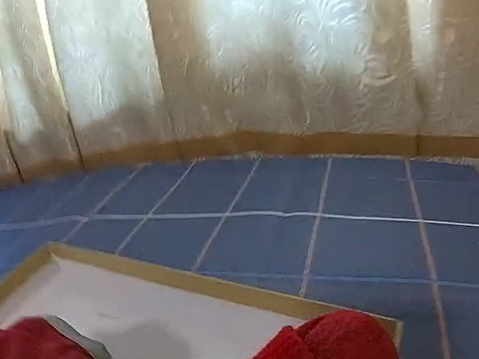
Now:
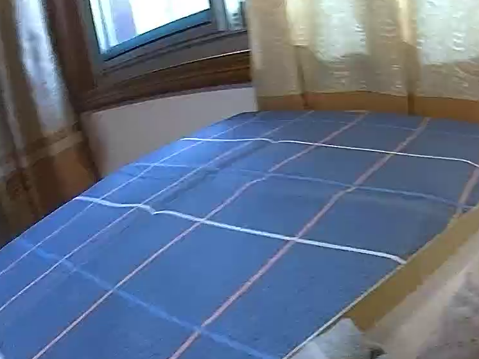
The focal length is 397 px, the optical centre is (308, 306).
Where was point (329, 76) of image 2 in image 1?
[27, 153]
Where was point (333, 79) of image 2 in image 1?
[30, 155]
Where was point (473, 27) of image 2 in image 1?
[105, 85]
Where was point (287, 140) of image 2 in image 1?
out of view
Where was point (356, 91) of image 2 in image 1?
[46, 162]
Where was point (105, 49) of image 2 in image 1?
out of view
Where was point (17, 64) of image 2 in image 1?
out of view
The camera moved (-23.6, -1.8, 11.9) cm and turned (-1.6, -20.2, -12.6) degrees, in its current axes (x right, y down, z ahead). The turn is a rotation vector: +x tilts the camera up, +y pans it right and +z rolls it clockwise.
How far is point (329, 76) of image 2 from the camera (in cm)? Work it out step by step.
In image 1: (27, 153)
Lens distortion: too large to triangulate
Depth by eye ~ 50.7 cm
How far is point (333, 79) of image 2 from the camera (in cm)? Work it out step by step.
In image 1: (30, 155)
Lens distortion: too large to triangulate
Depth by eye ~ 50.6 cm
